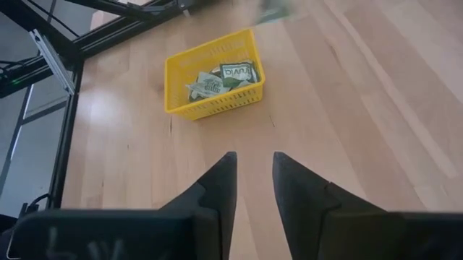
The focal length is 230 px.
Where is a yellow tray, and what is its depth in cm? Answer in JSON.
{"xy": [232, 49], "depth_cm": 38.8}
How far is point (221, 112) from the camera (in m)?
0.383
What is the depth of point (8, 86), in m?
0.620
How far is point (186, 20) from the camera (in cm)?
52.7
